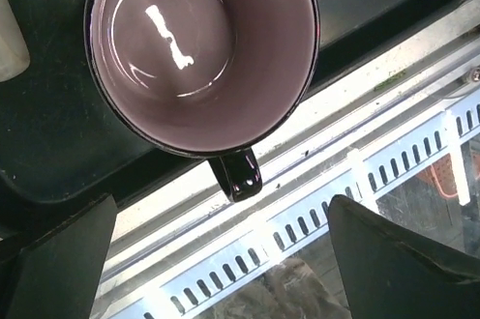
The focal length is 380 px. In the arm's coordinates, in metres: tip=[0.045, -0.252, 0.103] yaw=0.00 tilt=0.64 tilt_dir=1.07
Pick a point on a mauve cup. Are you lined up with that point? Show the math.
Mauve cup: pixel (202, 28)
Where the gripper would land if lowered straight down: (171, 141)
Error right in the picture ≈ 0.020 m
Error up in the picture ≈ 0.066 m
Picture right, in the arm's axes = (cos(yaw), sin(yaw)) = (cos(0.00), sin(0.00)) = (1.000, 0.000)
Picture up, in the arm's axes = (-sin(yaw), cos(yaw)) = (0.000, 1.000)
Move = error right × picture right + error up × picture up = 0.020 × (1.000, 0.000) + 0.066 × (0.000, 1.000) = (0.020, 0.066) m
Goal = tip + move = (0.045, -0.252) + (0.020, 0.066) = (0.065, -0.186) m
Distance to move = √(0.020² + 0.066²) = 0.069 m
Lined up (within 0.02 m)? 0.069 ≥ 0.02, so no
